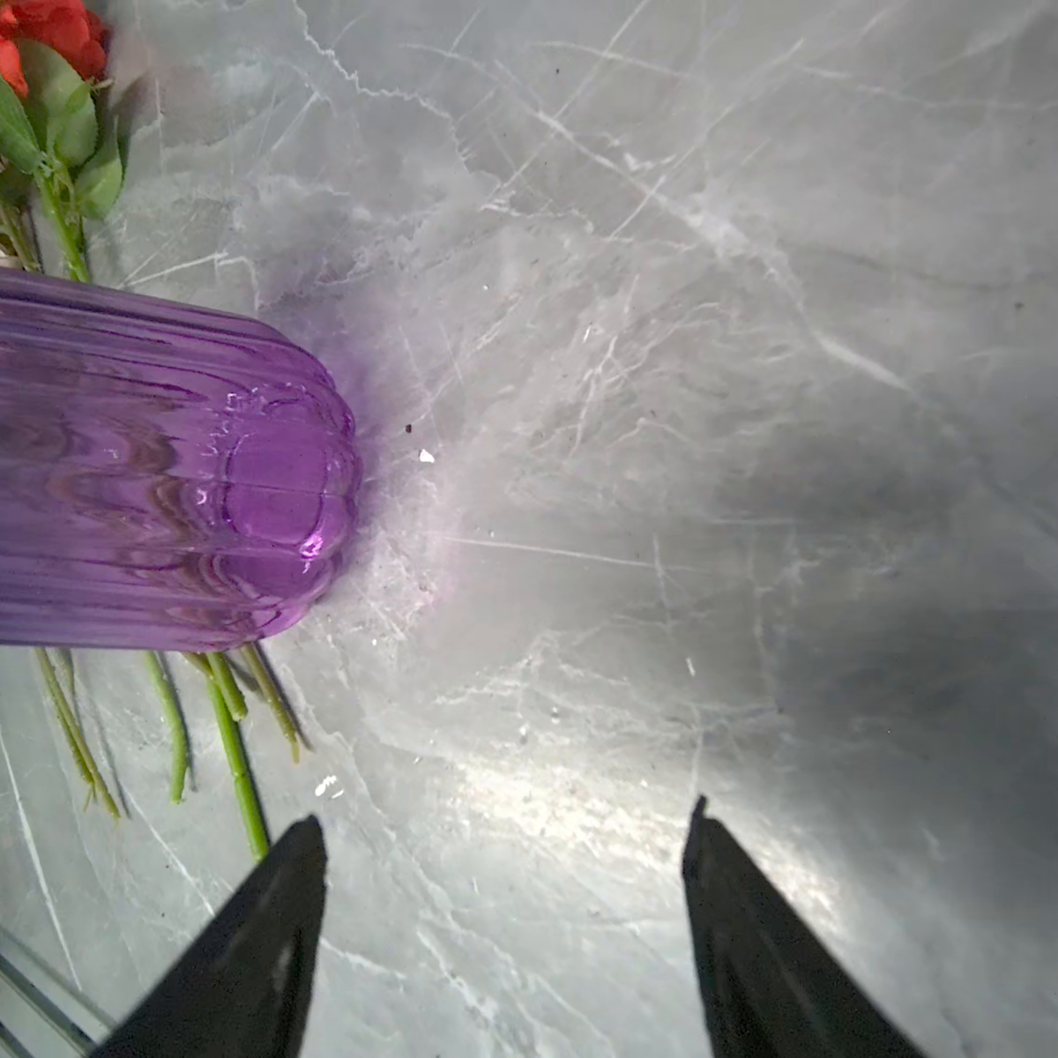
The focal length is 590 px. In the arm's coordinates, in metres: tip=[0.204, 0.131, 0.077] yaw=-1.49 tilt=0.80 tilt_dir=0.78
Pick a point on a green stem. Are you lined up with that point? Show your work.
Green stem: pixel (169, 692)
Where the gripper would land if it went straight down: (637, 750)
Error right in the image ≈ -0.209 m
Error up in the image ≈ -0.004 m
Image right, in the arm's axes = (cos(yaw), sin(yaw)) = (cos(-1.49), sin(-1.49)) = (0.081, -0.997)
Image up, in the arm's axes = (-sin(yaw), cos(yaw)) = (0.997, 0.081)
Move = error right × image right + error up × image up = -0.209 × (0.081, -0.997) + (-0.004) × (0.997, 0.081) = (-0.021, 0.208) m
New position = tip + move = (0.204, 0.131) + (-0.021, 0.208) = (0.183, 0.339) m
Distance to move = √((-0.021)² + 0.208²) = 0.209 m
Lined up (within 0.02 m)? 0.209 ≥ 0.02, so no
